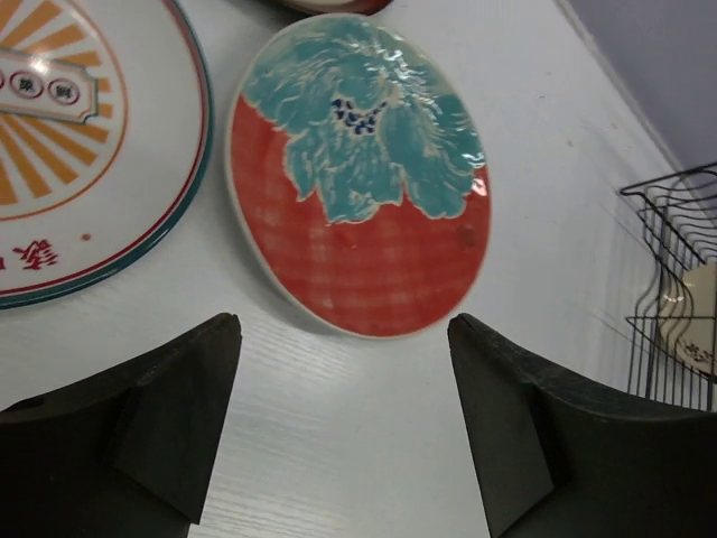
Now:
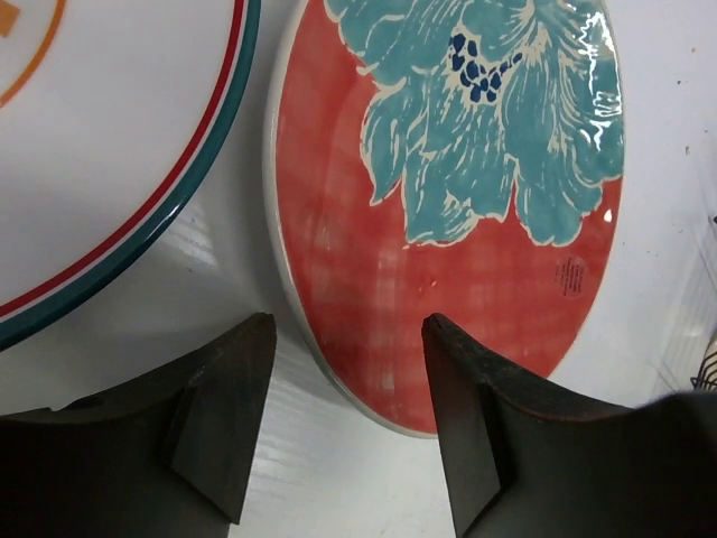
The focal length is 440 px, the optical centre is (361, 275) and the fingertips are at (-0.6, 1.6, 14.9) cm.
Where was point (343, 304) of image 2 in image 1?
[290, 258]
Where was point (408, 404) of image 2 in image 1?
[345, 316]
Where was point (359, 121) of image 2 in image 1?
[280, 155]
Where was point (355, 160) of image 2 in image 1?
[282, 177]
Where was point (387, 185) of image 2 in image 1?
[307, 189]
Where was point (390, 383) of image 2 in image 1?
[329, 303]
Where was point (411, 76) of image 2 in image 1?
[310, 127]
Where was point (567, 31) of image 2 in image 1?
[415, 83]
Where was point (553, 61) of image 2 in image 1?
[412, 102]
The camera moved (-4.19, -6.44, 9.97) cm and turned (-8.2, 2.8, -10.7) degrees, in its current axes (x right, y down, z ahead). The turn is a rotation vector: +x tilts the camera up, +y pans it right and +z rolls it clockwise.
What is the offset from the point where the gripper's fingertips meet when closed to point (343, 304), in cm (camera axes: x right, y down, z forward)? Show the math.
Same point in image 1: (290, 258)
Lens distortion: small
Without the rotation = (290, 258) rotated by (8.2, -2.8, 10.7) degrees = (277, 179)
Parallax in y = 179 - 304 = -125 px
Pixels from centre = 179 - 275 = -96 px
Depth = (focal length * move down - pixels from centre * move ahead) / parallax = (440 * (-6.44) - (-96) * 9.97) / (-125) = (-2833.6 - (-957.12)) / (-125) = -1876.48 / (-125) = 15.0 cm
Right of the camera = (x - centre x) * depth / focal length = (343 - 361) * 15.0 / 440 = -0.6 cm
Down from the camera = (y - centre y) * depth / focal length = (304 - 275) * 15.0 / 440 = 1.0 cm
From the fingertips = (right, down, depth) - fingertips = (-0.6, 1.0, 15.0) - (-0.6, 1.6, 14.9) = (0.0, -0.6, 0.1) cm
Between the fingers? maybe
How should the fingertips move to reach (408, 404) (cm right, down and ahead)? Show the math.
Same point in image 1: (345, 316)
Lens distortion: small
Without the rotation = (345, 316) rotated by (8.2, -2.8, 10.7) degrees = (322, 248)
Parallax in y = 248 - 404 = -156 px
Pixels from centre = 248 - 275 = -27 px
Depth = (focal length * move down - pixels from centre * move ahead) / parallax = (440 * (-6.44) - (-27) * 9.97) / (-156) = (-2833.6 - (-269.19)) / (-156) = -2564.41 / (-156) = 16.4 cm
Right of the camera = (x - centre x) * depth / focal length = (408 - 361) * 16.4 / 440 = 1.8 cm
Down from the camera = (y - centre y) * depth / focal length = (404 - 275) * 16.4 / 440 = 4.8 cm
From the fingertips = (right, down, depth) - fingertips = (1.8, 4.8, 16.4) - (-0.6, 1.6, 14.9) = (2.4, 3.2, 1.5) cm
Between the fingers? no
